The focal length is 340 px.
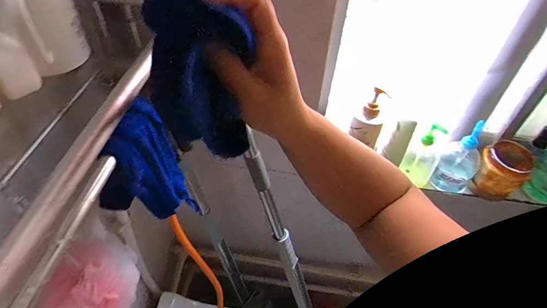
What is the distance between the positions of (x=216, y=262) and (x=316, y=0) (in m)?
0.812

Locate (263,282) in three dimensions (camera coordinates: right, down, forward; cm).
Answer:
(-3.5, 42.4, 112.9)

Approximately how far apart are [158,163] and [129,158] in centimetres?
5.0

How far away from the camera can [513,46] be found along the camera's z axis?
0.637 metres

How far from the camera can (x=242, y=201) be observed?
3.425 feet

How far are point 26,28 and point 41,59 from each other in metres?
0.031

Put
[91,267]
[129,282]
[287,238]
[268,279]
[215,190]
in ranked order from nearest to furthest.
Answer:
[91,267]
[129,282]
[287,238]
[215,190]
[268,279]

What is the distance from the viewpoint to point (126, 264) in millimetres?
528

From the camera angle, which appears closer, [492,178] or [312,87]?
[312,87]

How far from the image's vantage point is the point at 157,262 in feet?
3.060

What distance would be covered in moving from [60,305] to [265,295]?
0.760 metres

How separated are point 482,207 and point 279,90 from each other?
732mm

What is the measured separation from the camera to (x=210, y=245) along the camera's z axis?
1011 millimetres

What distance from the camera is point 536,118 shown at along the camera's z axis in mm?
749

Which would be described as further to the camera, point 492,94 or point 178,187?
point 492,94

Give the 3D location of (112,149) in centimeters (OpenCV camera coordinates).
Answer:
(-18.2, -0.5, 38.3)

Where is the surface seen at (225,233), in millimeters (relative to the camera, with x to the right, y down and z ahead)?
(-148, 243, 1049)

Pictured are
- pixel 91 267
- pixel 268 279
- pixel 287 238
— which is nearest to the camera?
pixel 91 267

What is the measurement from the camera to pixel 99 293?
0.470 m

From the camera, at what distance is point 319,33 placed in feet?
1.791

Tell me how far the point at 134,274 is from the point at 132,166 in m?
0.219

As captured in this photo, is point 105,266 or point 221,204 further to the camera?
point 221,204

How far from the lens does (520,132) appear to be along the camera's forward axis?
79.8 centimetres
